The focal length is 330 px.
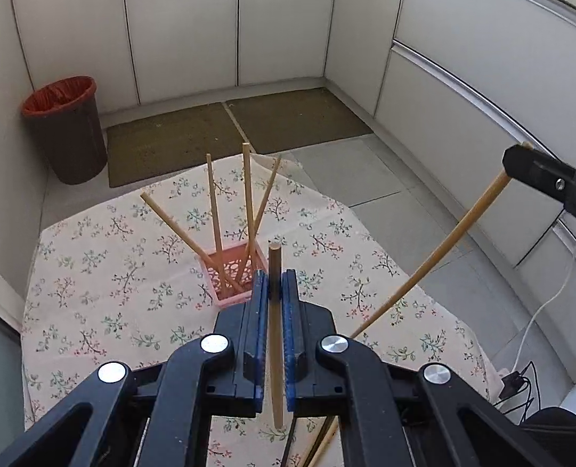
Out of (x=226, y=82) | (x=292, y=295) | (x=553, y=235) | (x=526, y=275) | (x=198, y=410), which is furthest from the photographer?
(x=226, y=82)

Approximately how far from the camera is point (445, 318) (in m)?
0.498

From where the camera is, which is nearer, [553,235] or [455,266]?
[553,235]

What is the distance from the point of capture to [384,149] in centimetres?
117.9

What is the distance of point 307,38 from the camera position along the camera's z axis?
3.872ft

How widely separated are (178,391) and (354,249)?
504 mm

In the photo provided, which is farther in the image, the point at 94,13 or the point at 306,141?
the point at 306,141

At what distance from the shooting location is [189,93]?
3.862 ft

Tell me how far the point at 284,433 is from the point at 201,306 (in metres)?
0.216

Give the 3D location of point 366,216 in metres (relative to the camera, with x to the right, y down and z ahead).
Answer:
(0.235, -0.049, 0.958)

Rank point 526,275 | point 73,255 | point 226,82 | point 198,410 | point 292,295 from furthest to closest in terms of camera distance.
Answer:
point 226,82 > point 526,275 > point 73,255 > point 292,295 > point 198,410

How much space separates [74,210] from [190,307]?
27.09 inches

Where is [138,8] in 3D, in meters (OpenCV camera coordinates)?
(-0.497, -0.739, 0.817)

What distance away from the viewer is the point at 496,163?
2.373 feet

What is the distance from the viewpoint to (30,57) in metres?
0.741

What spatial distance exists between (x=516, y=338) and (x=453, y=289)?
24.7 centimetres

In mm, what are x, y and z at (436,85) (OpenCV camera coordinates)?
(440, -422, 819)

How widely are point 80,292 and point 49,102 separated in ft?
2.628

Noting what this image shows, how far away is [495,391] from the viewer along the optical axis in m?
0.390

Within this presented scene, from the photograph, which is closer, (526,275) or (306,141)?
(526,275)

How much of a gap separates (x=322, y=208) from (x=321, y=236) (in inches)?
2.65

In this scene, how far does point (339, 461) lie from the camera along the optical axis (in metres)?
0.336

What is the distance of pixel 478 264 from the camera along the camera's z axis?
870 mm
